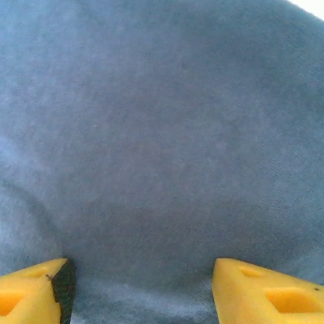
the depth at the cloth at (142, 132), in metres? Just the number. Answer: 0.081
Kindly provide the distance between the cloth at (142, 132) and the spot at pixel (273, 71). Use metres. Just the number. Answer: 0.038
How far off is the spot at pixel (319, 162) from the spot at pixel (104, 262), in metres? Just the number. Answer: 0.072
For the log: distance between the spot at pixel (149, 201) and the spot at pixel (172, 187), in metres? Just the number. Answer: 0.008
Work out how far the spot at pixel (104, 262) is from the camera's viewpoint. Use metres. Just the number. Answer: 0.094
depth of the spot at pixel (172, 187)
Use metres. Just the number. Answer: 0.086
